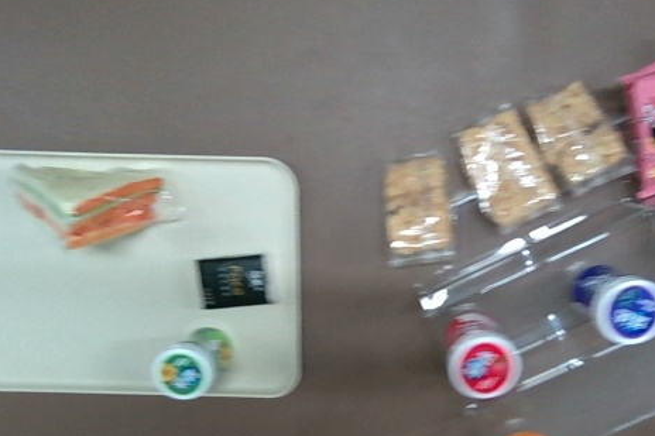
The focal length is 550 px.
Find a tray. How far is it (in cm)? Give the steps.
Pixel: (37, 309)
Edge pixels: (123, 394), (130, 154)
Size in pixels = sqrt((130 - 123)^2 + (394 - 154)^2) = 240 px
Physical size: about 27.0 cm
Distance from the camera = focal length * physical size / size in pixels = 550 * 27.0 / 240 = 61.9 cm
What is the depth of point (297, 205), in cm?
58.0
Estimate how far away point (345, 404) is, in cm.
63.1
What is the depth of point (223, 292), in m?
0.572
